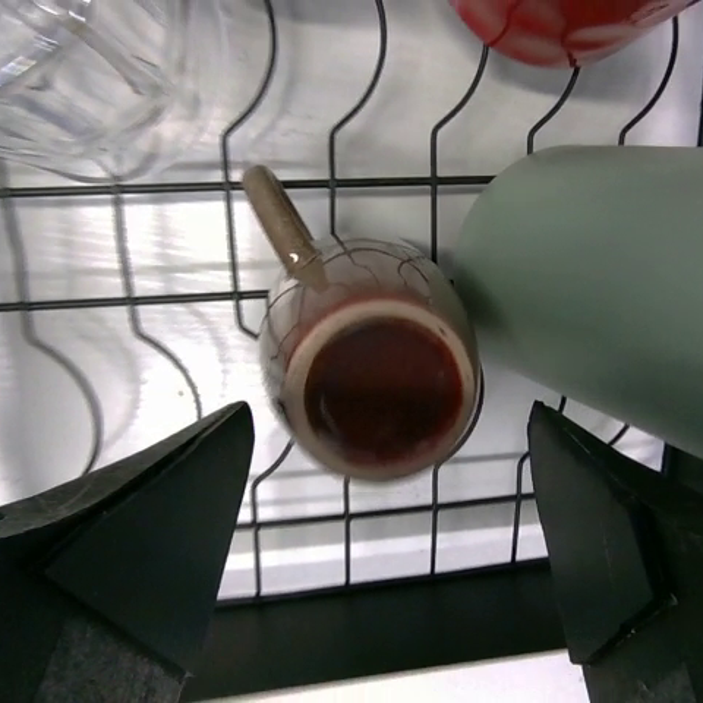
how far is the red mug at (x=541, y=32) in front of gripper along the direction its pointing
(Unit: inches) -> about 4.2 inches
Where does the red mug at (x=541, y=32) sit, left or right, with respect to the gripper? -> right
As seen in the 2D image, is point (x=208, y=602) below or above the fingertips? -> below
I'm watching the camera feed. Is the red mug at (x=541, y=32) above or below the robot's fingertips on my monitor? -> above
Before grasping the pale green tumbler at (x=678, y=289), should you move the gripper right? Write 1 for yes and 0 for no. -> 1
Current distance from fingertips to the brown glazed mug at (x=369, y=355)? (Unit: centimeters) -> about 3.0 centimeters
